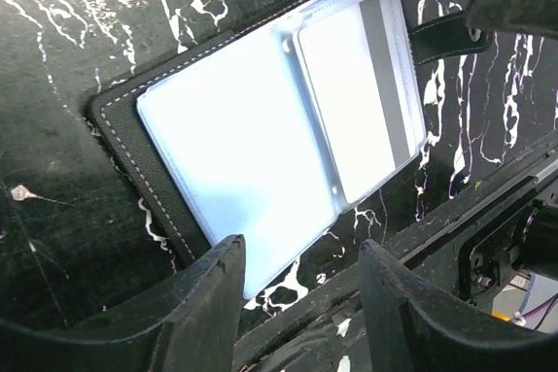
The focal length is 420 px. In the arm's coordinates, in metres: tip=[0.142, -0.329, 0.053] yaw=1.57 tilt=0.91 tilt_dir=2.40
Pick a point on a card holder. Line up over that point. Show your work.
Card holder: pixel (261, 132)
Spot straight below the gripper: (248, 225)
Gap right in the picture ≈ 0.007 m
Gap up in the picture ≈ 0.038 m
Picture right, in the arm's axes = (cos(yaw), sin(yaw)) = (cos(1.57), sin(1.57)) = (0.001, 1.000)
Picture up, in the arm's axes = (-sin(yaw), cos(yaw)) = (-1.000, 0.001)
Move = gap right × picture right + gap up × picture up = 0.007 × (0.001, 1.000) + 0.038 × (-1.000, 0.001) = (-0.038, 0.007) m
New position = tip + move = (0.142, -0.329) + (-0.038, 0.007) = (0.104, -0.322) m
Length of the move = √((-0.038)² + 0.007²) = 0.039 m
Lined up before the move (within 0.02 m)? 0.039 ≥ 0.02, so no
